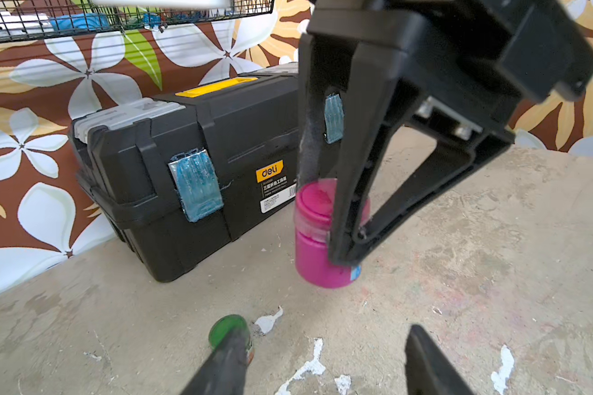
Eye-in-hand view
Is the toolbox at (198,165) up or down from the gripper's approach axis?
down
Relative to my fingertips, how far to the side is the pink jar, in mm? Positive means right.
-7
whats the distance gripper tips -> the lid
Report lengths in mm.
55
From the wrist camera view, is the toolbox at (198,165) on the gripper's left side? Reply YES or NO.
YES
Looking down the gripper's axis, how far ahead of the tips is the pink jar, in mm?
39
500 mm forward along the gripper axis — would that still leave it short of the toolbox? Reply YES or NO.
NO
